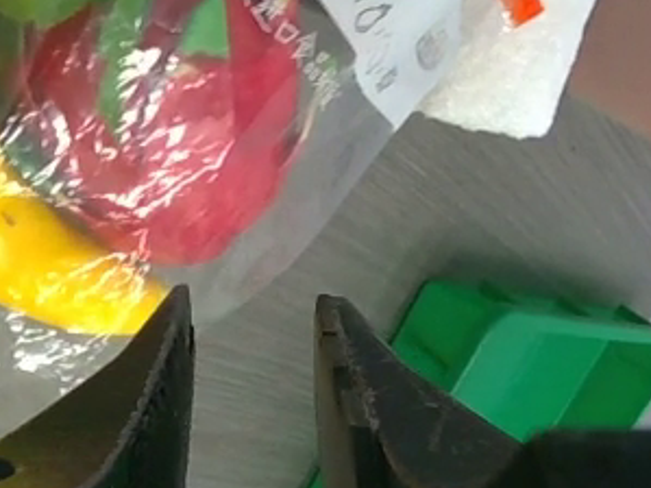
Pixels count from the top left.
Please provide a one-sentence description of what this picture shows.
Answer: The two dark jaws of a gripper are positioned above a grey surface on which there are brightly coloured items in a clear plastic bag, some white material and part of a plastic container.
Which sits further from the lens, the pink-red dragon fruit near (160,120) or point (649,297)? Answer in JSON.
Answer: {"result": "point (649,297)"}
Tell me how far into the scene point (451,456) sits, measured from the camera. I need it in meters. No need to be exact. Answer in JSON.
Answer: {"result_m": 0.08}
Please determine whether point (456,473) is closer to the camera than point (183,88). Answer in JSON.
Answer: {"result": true}
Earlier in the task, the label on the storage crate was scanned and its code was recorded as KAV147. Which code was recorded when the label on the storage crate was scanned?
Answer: KAV147
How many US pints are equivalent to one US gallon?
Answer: Eight pints
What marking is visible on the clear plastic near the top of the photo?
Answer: White printed characters
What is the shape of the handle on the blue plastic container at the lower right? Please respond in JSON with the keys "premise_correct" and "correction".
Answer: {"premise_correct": false, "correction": "The plastic container at the lower right is green, not blue, and no handle can be made out."}
